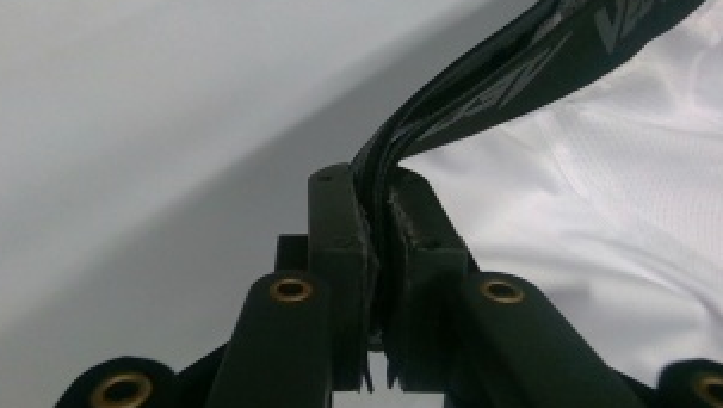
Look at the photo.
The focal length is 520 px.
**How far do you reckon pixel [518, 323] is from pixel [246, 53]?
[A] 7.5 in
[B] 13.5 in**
[A]

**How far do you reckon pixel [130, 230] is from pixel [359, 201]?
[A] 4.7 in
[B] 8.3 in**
[A]

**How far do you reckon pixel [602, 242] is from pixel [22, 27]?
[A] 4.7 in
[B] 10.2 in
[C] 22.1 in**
[B]

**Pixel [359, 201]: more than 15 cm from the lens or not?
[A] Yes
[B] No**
[B]

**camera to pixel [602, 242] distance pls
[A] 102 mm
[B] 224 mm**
[B]

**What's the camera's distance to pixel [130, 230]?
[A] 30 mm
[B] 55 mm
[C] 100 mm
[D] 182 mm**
[D]

